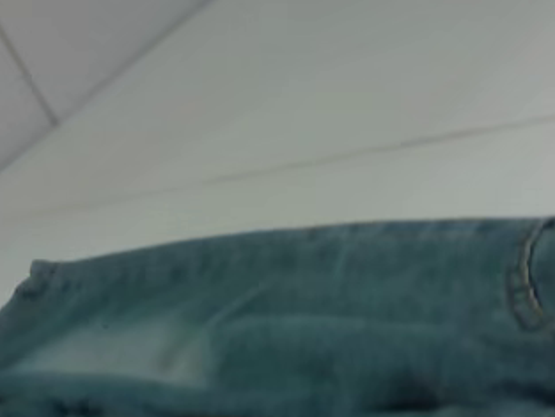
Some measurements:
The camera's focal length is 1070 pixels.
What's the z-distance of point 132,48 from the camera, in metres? 1.213 metres.
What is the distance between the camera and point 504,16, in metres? Roughly 0.746 metres.
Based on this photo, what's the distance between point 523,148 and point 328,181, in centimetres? ~12.7 centimetres
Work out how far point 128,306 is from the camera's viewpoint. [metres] Estimated at 0.601 metres.
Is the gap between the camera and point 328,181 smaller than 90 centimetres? Yes
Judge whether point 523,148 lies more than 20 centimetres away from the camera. Yes
